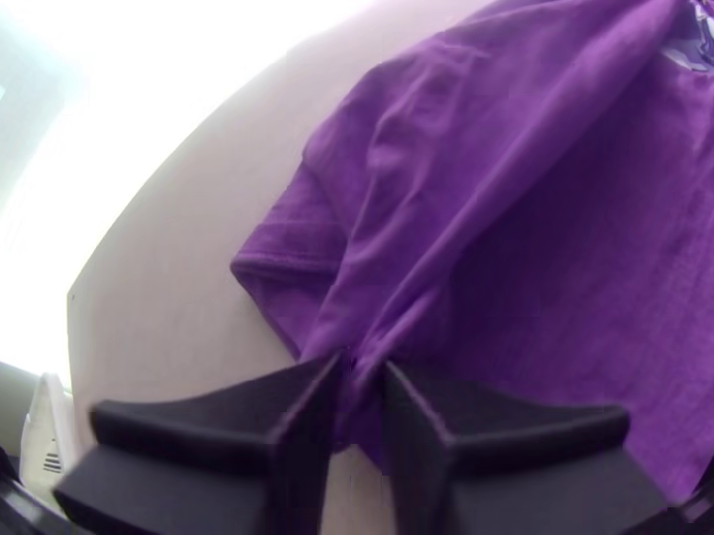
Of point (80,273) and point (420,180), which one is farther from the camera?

My answer is point (80,273).

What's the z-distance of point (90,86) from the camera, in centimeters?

Point (90,86) sits about 31.3 centimetres away.

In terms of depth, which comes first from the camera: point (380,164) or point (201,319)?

Going with point (380,164).

